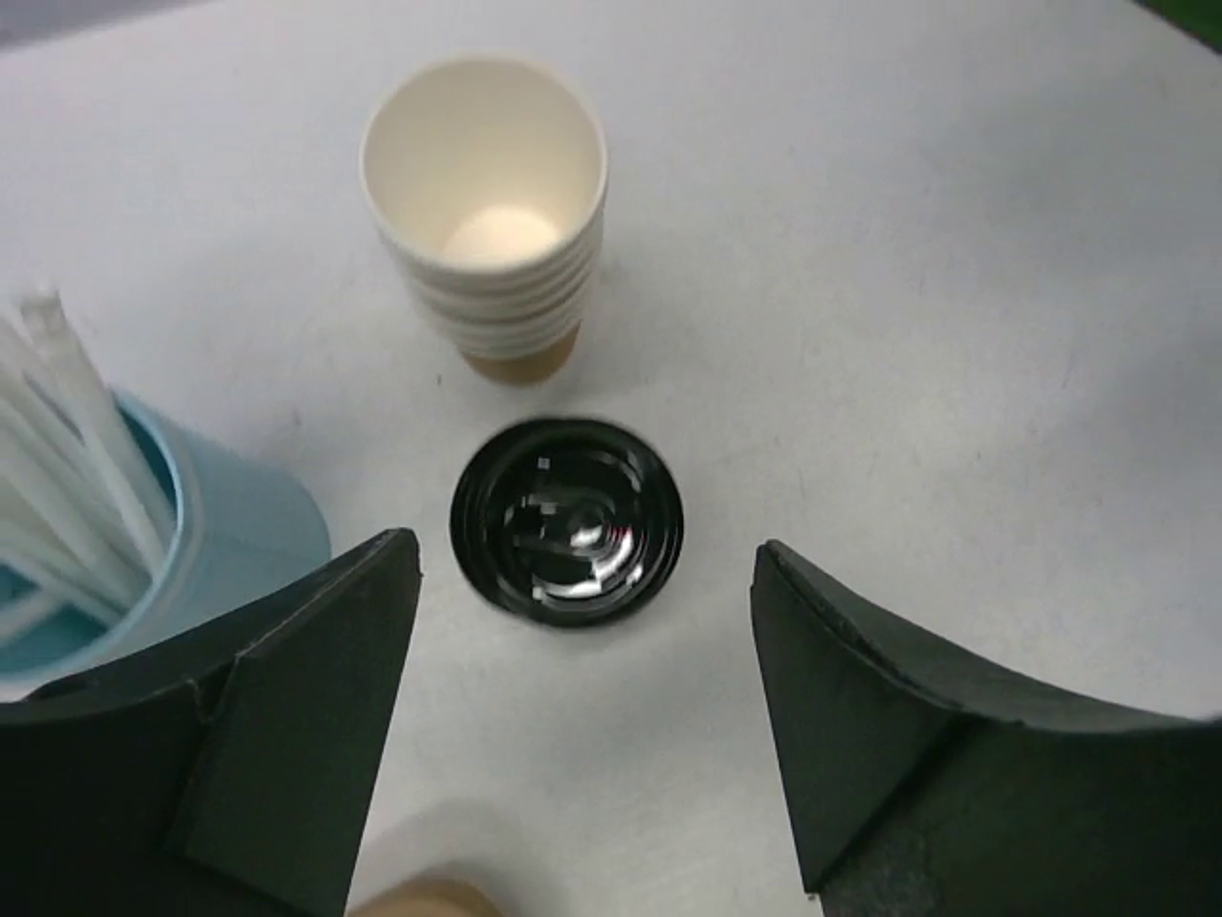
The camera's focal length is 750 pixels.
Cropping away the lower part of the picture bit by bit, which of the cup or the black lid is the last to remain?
the cup
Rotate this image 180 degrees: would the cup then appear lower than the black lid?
yes
